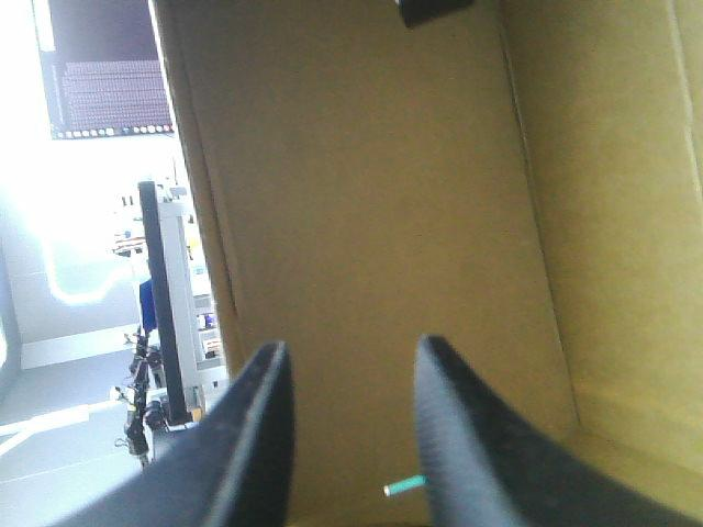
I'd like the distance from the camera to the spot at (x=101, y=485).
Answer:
Close to 3406 mm.
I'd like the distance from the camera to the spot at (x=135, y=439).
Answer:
Close to 2065 mm.
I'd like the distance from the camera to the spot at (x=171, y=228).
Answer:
Close to 1768 mm.
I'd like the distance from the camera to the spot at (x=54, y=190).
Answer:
Close to 4609 mm.
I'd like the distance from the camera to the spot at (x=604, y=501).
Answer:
Close to 62 mm.
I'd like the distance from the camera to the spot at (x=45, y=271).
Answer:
Close to 4743 mm.
